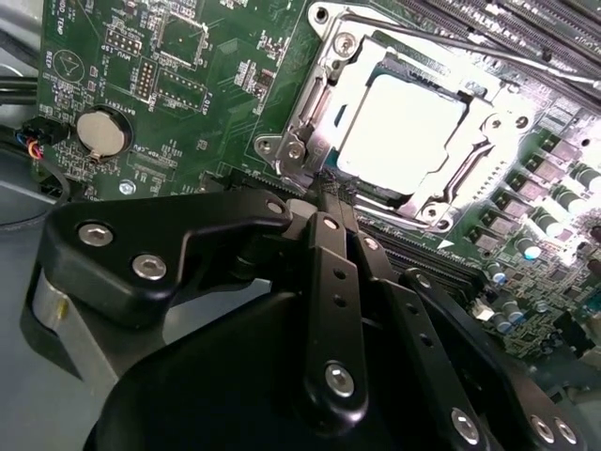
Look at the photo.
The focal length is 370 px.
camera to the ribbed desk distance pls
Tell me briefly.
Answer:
I can't tell, because I don't see any ribbed desk.
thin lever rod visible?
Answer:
yep
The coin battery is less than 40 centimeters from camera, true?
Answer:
yep
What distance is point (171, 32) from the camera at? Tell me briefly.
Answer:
Maybe 14.2 centimeters.
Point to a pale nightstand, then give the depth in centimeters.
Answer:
There isn't a pale nightstand in this view.
